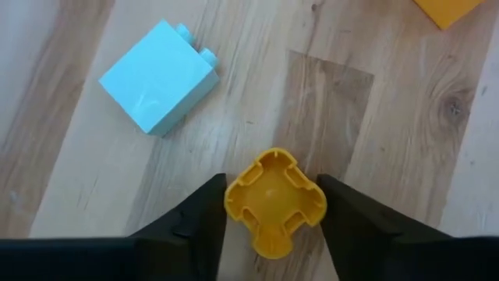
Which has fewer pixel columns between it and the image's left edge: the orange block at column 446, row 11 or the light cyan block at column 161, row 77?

The light cyan block.

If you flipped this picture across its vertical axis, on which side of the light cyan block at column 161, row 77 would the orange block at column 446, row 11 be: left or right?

Left.

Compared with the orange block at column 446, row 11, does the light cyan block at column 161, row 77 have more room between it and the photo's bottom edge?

No.

